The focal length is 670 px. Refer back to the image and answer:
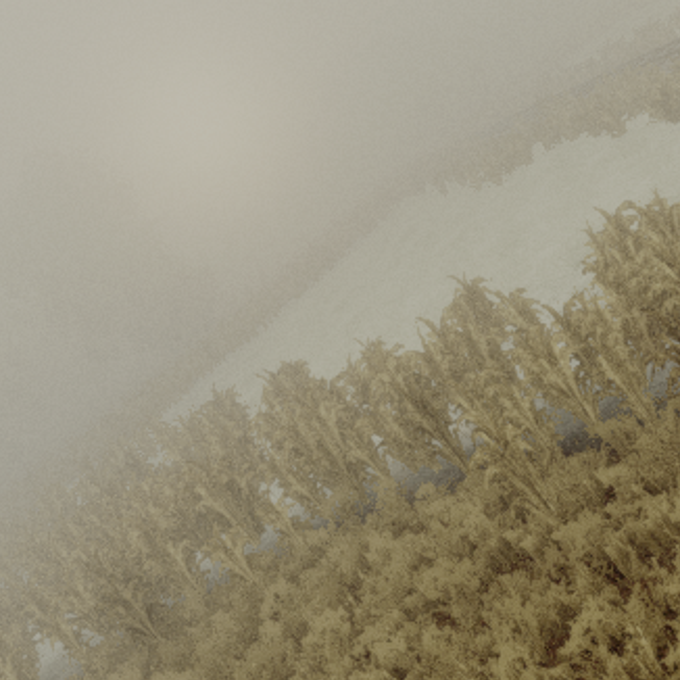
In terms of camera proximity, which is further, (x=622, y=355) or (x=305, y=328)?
(x=305, y=328)

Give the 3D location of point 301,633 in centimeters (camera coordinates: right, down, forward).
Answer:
(-51, 408, 987)

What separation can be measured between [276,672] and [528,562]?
3653 millimetres

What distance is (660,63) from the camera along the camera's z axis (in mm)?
23721

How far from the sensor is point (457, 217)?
3076 centimetres

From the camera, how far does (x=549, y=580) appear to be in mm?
6802

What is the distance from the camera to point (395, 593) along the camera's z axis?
28.1ft

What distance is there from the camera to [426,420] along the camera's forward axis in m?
10.2

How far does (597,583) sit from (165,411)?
33.8 m

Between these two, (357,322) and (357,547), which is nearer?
(357,547)

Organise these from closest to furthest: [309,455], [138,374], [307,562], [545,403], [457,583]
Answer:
1. [457,583]
2. [545,403]
3. [307,562]
4. [309,455]
5. [138,374]

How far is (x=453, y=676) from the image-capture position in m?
6.48

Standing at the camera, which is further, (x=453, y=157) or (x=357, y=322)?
(x=453, y=157)

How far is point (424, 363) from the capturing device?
449 inches

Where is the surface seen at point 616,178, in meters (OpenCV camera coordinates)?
(8.41, -4.95, 19.39)

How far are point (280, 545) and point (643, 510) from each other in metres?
6.95

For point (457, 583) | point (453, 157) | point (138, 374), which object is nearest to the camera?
point (457, 583)
